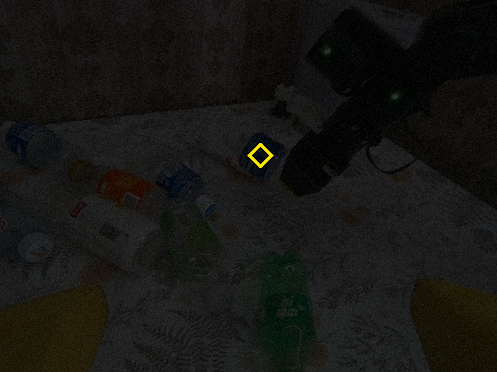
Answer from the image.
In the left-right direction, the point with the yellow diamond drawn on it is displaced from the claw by 1.1 centimetres right.
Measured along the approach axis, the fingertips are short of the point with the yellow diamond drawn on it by 35.4 centimetres.
